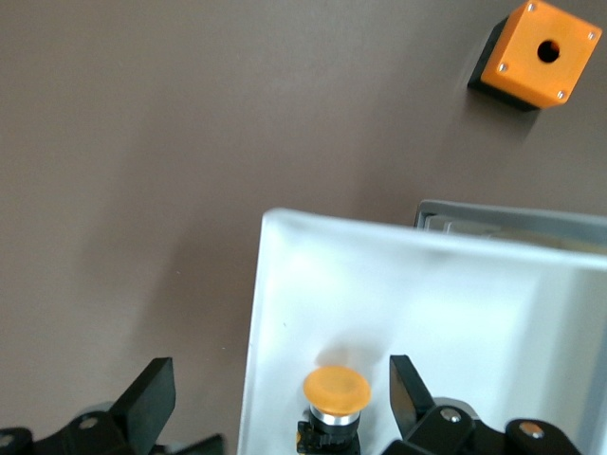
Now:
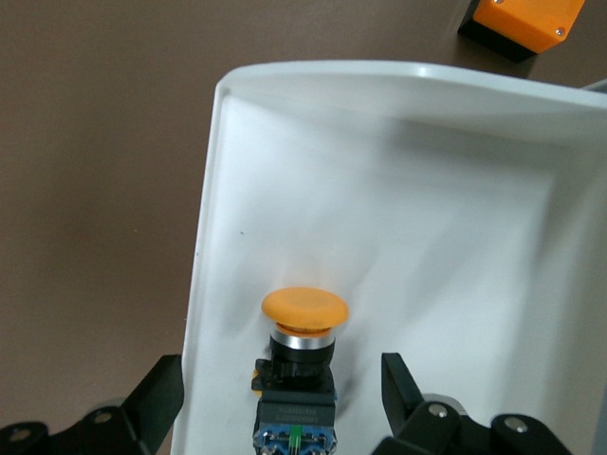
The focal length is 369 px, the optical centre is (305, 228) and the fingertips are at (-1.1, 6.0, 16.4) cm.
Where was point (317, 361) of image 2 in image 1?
[347, 433]
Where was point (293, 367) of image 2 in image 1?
[329, 438]
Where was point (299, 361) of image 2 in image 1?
[333, 433]
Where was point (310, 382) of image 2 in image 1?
[342, 446]
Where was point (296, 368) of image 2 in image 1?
[331, 438]
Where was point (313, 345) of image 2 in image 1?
[343, 422]
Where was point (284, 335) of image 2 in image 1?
[320, 412]
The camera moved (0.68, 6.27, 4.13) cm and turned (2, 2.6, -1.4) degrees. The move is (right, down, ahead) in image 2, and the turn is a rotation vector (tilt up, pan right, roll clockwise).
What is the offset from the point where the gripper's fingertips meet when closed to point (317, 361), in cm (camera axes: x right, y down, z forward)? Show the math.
Match in image 1: (347, 433)
Lens distortion: small
With the camera's turn undone = (347, 433) rotated by (-2, -2.6, 1.4) degrees = (326, 450)
Parallax in y = 450 - 361 = 89 px
Pixels from centre = 450 - 228 = 222 px
Depth = (focal length * move down - pixels from centre * move ahead) / parallax = (369 * 6.27 - 222 * 4.13) / 89 = (2313.63 - 916.86) / 89 = 1396.77 / 89 = 15.7 cm
Right of the camera = (x - centre x) * depth / focal length = (317 - 305) * 15.7 / 369 = 0.5 cm
Down from the camera = (y - centre y) * depth / focal length = (361 - 228) * 15.7 / 369 = 5.7 cm
Offset = (right, down, depth) - fingertips = (0.5, 5.7, 15.7) - (-1.1, 6.0, 16.4) = (1.6, -0.3, -0.7) cm
Between the fingers? yes
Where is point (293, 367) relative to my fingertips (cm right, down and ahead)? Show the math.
Match in image 1: (329, 438)
Lens distortion: small
With the camera's turn undone = (329, 438) rotated by (-2, -2.6, 1.4) degrees = (307, 455)
Parallax in y = 455 - 367 = 88 px
Pixels from centre = 455 - 228 = 227 px
Depth = (focal length * move down - pixels from centre * move ahead) / parallax = (369 * 6.27 - 227 * 4.13) / 88 = (2313.63 - 937.51) / 88 = 1376.12 / 88 = 15.6 cm
Right of the camera = (x - centre x) * depth / focal length = (293 - 305) * 15.6 / 369 = -0.5 cm
Down from the camera = (y - centre y) * depth / focal length = (367 - 228) * 15.6 / 369 = 5.9 cm
Offset = (right, down, depth) - fingertips = (-0.5, 5.9, 15.6) - (-1.1, 6.0, 16.4) = (0.6, -0.1, -0.8) cm
Between the fingers? yes
